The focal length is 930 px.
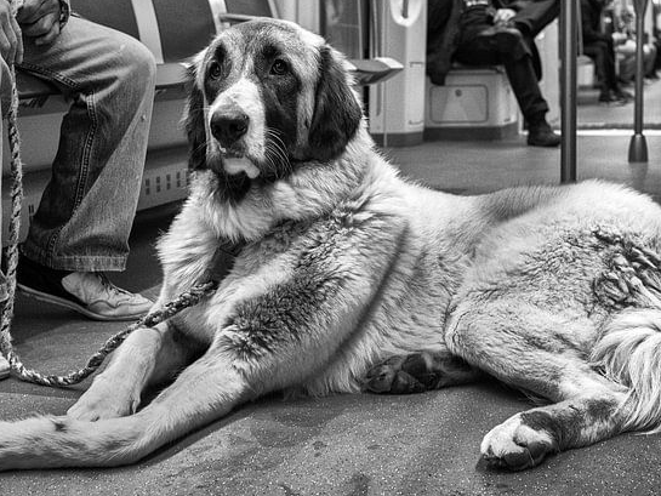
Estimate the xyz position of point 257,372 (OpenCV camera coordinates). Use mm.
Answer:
(-159, 273, 2030)

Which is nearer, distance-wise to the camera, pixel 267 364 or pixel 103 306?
pixel 267 364

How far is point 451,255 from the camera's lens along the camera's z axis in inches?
94.2

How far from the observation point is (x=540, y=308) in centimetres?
213

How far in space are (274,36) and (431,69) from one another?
7.18 meters

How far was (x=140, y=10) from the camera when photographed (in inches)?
185

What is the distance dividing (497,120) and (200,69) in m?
7.43

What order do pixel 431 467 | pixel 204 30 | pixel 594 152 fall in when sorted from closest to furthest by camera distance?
1. pixel 431 467
2. pixel 204 30
3. pixel 594 152

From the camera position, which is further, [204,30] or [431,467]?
[204,30]

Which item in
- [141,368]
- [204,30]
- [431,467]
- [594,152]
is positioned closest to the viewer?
[431,467]

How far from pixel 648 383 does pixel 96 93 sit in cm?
192

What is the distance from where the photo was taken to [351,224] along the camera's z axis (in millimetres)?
2288

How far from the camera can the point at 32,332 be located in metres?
2.87

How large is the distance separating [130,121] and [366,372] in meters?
1.29

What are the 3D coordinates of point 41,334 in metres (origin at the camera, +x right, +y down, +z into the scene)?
(-0.89, 0.27, 2.85)

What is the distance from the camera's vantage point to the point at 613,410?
6.22 feet

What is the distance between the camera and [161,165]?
504 centimetres

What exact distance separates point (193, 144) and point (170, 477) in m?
0.96

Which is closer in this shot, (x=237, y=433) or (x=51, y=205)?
(x=237, y=433)

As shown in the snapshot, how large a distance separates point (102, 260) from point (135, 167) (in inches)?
12.7

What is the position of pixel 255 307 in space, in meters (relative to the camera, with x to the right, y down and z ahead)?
(-0.17, 0.13, 2.09)

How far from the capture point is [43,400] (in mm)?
2181

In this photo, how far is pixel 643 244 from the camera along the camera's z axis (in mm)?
2197
